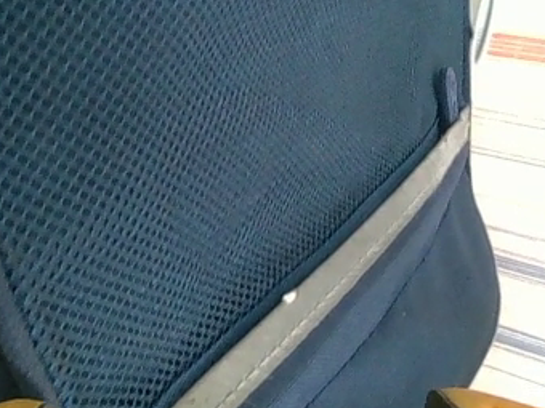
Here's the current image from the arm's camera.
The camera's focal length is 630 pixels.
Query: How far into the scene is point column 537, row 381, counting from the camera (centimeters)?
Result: 63.5cm
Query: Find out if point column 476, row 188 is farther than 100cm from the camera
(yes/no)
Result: No
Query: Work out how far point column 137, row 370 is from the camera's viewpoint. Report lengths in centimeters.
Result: 12.1cm
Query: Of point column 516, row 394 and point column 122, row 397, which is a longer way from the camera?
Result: Point column 516, row 394
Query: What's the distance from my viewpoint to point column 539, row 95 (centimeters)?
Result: 66.6cm
